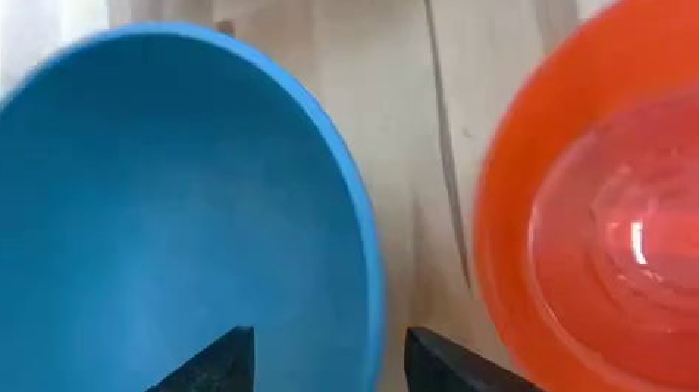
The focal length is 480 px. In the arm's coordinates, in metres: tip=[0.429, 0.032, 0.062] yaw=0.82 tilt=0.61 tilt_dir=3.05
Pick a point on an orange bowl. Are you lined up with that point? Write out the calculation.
Orange bowl: pixel (621, 259)
Spot straight below the gripper: (389, 338)
Error right in the image ≈ 0.071 m
Error up in the image ≈ 0.024 m
Image right, in the arm's axes = (cos(yaw), sin(yaw)) = (cos(0.82), sin(0.82)) = (0.682, 0.731)
Image up, in the arm's axes = (-sin(yaw), cos(yaw)) = (-0.731, 0.682)
Move = error right × image right + error up × image up = 0.071 × (0.682, 0.731) + 0.024 × (-0.731, 0.682) = (0.031, 0.068) m
Target = tip + move = (0.429, 0.032) + (0.031, 0.068) = (0.460, 0.100) m
Length of the move = √(0.031² + 0.068²) = 0.075 m
Lined up (within 0.02 m)? 0.075 ≥ 0.02, so no
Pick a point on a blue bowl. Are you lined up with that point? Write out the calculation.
Blue bowl: pixel (152, 246)
Spot straight below the gripper: (389, 338)
Error right in the image ≈ -0.090 m
Error up in the image ≈ 0.036 m
Image right, in the arm's axes = (cos(yaw), sin(yaw)) = (cos(0.82), sin(0.82)) = (0.682, 0.731)
Image up, in the arm's axes = (-sin(yaw), cos(yaw)) = (-0.731, 0.682)
Move = error right × image right + error up × image up = -0.090 × (0.682, 0.731) + 0.036 × (-0.731, 0.682) = (-0.088, -0.041) m
Target = tip + move = (0.429, 0.032) + (-0.088, -0.041) = (0.341, -0.009) m
Length of the move = √((-0.088)² + (-0.041)²) = 0.097 m
Lined up (within 0.02 m)? 0.097 ≥ 0.02, so no
